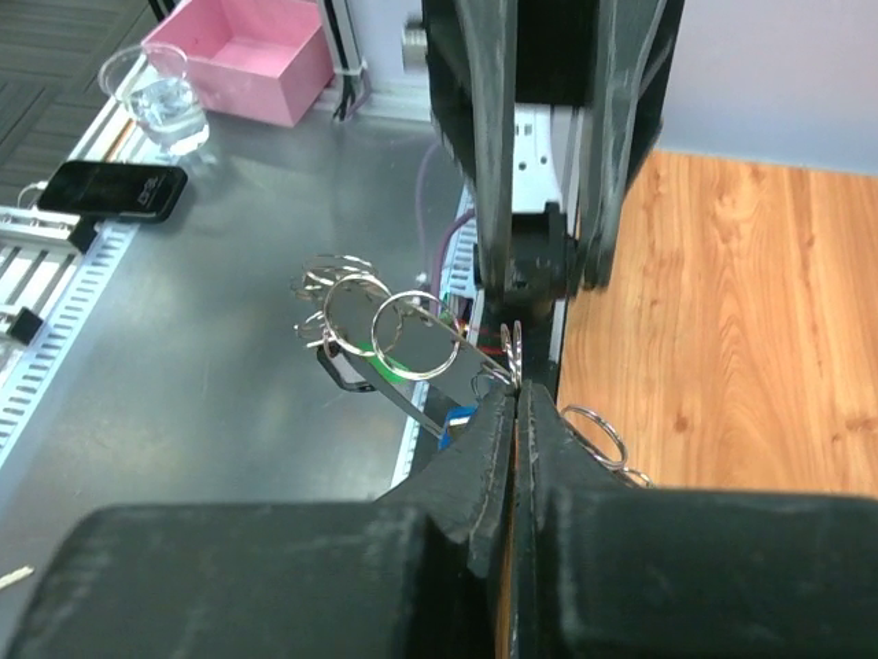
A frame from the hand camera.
* **the phone at pixel 99,191 major axis length (cm):** 14.8
* **the pink box-the phone at pixel 99,191 closer to camera:** phone
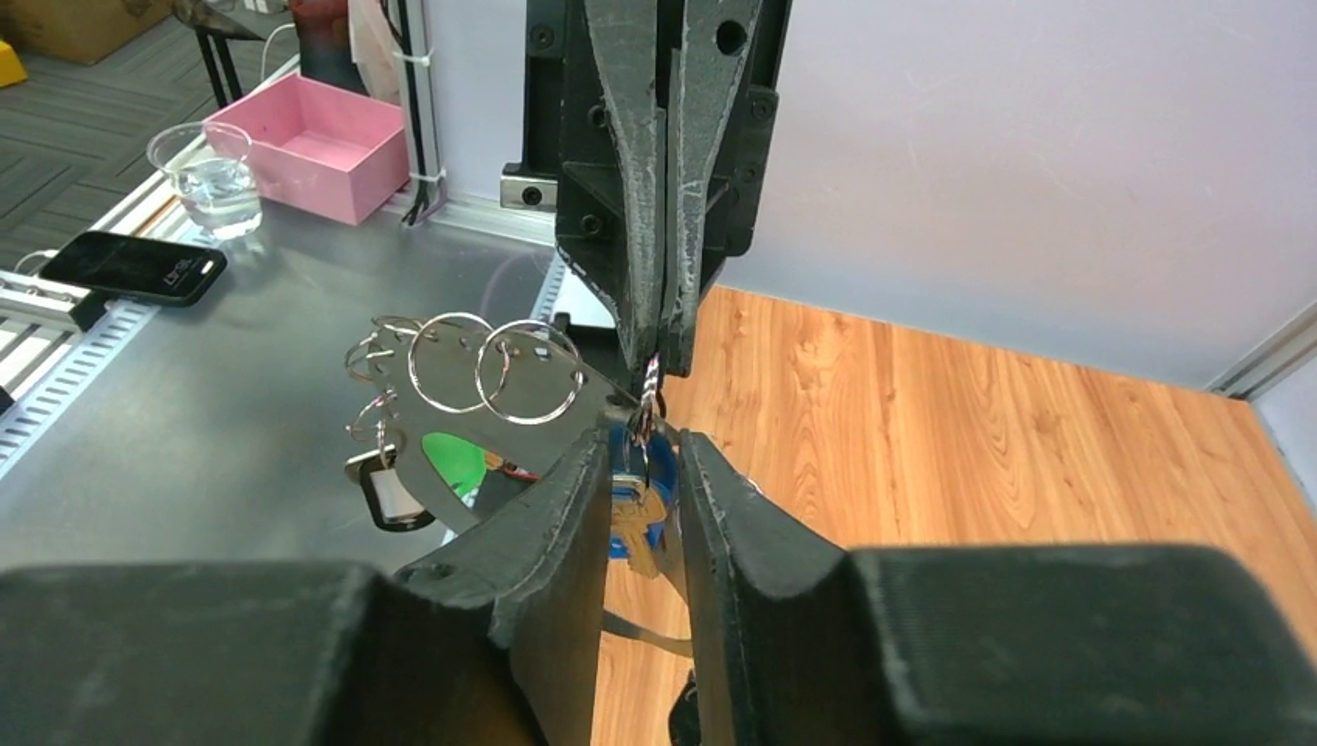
* **the phone-the pink box closer to camera:** phone
